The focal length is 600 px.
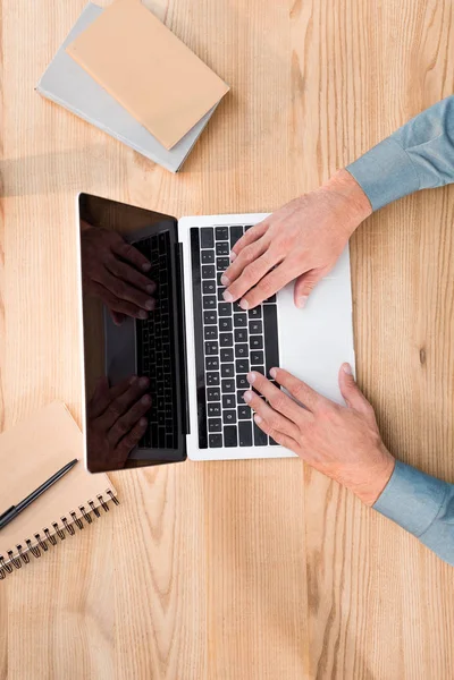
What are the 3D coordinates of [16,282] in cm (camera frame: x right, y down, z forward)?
(-36, -10, 100)

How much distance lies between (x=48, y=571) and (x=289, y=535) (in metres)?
0.40

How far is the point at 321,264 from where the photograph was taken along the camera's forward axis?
0.94 meters

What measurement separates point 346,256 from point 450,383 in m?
0.27

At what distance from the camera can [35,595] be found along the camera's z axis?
0.96 m

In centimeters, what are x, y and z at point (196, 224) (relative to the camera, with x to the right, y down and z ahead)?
(-5, -19, 98)

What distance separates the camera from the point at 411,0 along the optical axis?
1002mm

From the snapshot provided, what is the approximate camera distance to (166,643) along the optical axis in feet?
3.13

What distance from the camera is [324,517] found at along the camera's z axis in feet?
3.16

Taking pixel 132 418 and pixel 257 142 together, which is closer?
pixel 132 418

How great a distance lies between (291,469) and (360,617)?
0.84ft

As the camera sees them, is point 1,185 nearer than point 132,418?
No

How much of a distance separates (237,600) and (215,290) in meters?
0.50

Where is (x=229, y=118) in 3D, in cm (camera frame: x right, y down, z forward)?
(0, -37, 100)

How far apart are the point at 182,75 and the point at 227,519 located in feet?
2.38

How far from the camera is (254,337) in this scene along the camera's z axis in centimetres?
96

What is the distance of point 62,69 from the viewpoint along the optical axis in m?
0.98

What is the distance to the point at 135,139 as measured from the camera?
38.3 inches

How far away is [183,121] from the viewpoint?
957 mm

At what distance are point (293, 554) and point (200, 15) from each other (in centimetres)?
91
